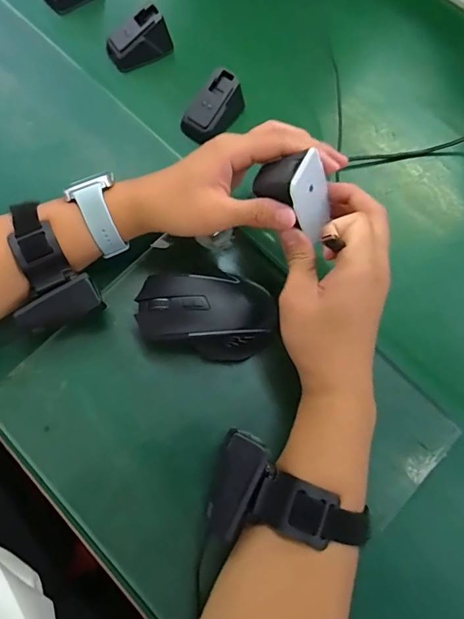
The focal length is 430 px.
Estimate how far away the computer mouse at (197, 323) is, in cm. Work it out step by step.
Endpoints: (135, 316), (278, 319)
Physical span ≈ 12.0 cm
Span in pixels = sqrt((278 - 135)^2 + (319 - 316)^2) = 143 px
Depth = focal length * physical span / span in pixels = 430 * 12.0 / 143 = 36.1 cm
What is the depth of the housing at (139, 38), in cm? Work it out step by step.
Endpoints: (108, 55), (166, 26)
Physical span ≈ 7.0 cm
Span in pixels = sqrt((166 - 108)^2 + (55 - 26)^2) = 65 px
Depth = focal length * physical span / span in pixels = 430 * 7.0 / 65 = 46.3 cm
